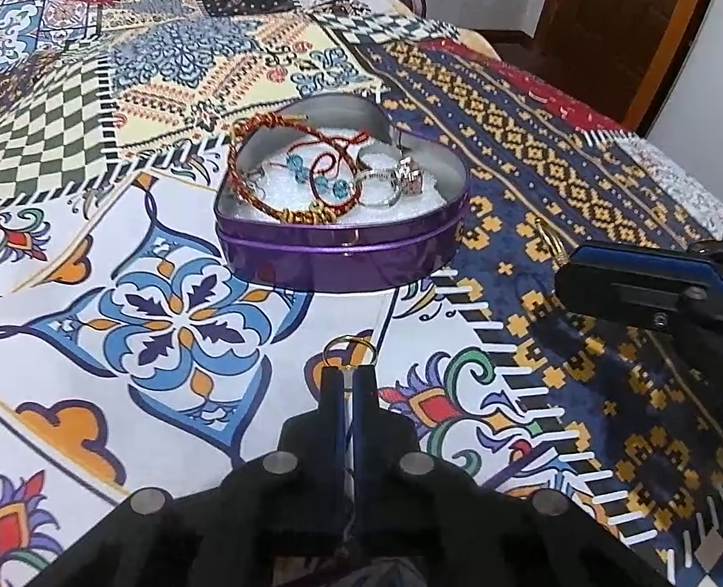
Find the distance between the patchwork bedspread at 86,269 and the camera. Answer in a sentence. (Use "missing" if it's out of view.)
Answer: The picture puts the patchwork bedspread at 86,269 at a depth of 15.7 cm.
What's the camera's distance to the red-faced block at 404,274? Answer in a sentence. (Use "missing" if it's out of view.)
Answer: missing
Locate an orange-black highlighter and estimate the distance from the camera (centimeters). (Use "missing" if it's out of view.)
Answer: missing
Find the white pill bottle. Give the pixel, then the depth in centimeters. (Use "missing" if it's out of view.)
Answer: missing
